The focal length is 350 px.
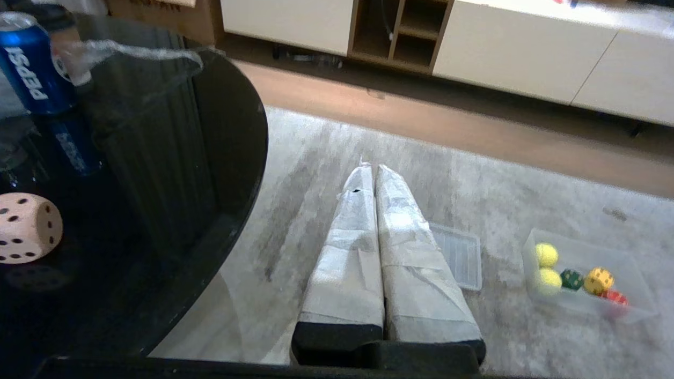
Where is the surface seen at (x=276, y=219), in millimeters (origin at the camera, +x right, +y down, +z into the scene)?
(-165, 82, 943)

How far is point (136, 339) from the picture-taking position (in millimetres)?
281

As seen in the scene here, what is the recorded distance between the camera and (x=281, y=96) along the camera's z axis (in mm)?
1419

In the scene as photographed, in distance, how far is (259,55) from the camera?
1.663 meters

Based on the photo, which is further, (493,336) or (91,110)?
(493,336)

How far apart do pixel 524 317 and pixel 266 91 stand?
3.925 feet

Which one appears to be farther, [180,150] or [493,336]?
[493,336]

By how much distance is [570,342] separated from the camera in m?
0.773

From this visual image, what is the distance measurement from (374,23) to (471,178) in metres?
0.917

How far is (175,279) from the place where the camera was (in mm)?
327

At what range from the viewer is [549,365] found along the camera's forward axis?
0.732 m

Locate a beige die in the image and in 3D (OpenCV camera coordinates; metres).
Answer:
(26, 227), at (-0.269, 0.033, 0.299)

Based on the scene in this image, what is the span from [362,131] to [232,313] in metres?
0.793

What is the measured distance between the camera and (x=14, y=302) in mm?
296

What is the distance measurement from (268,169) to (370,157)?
34.6 centimetres

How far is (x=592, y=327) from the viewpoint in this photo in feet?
2.647

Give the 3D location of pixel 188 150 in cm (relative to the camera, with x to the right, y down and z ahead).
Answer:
(-20.3, -5.3, 47.1)
